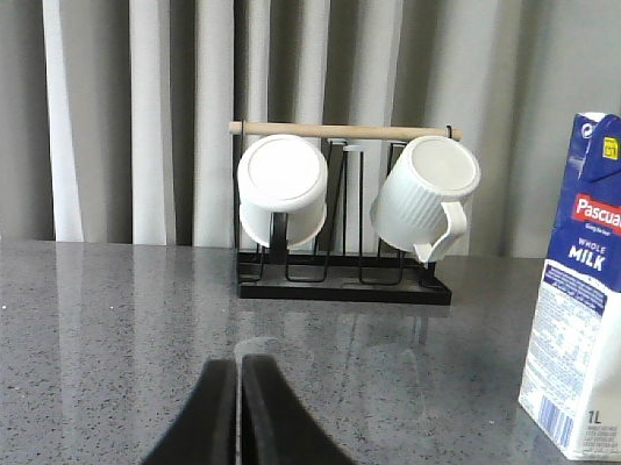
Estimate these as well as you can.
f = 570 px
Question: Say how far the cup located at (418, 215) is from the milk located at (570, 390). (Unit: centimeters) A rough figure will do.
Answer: 23 cm.

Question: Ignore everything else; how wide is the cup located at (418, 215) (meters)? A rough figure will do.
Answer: 0.08 m.

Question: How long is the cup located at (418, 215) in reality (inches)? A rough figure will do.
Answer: 5 in.

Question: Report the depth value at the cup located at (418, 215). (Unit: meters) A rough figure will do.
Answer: 0.55 m.

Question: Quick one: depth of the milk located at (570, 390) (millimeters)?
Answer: 347 mm.

